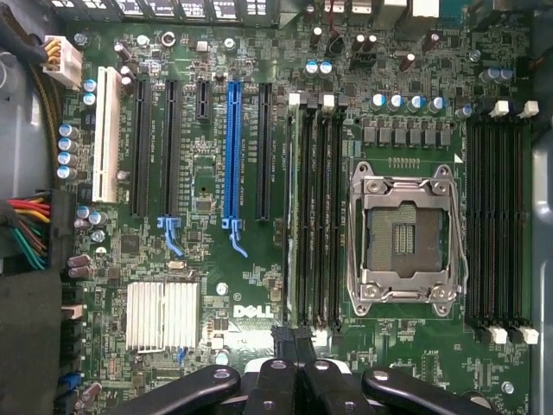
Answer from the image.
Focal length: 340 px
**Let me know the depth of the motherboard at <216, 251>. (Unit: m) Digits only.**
0.226

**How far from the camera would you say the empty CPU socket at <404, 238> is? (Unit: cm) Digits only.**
22.8

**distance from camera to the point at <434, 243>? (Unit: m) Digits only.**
0.228

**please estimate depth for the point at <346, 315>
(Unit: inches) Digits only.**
9.0

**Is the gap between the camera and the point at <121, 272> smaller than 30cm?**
Yes

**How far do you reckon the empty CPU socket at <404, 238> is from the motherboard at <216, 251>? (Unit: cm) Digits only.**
12.6

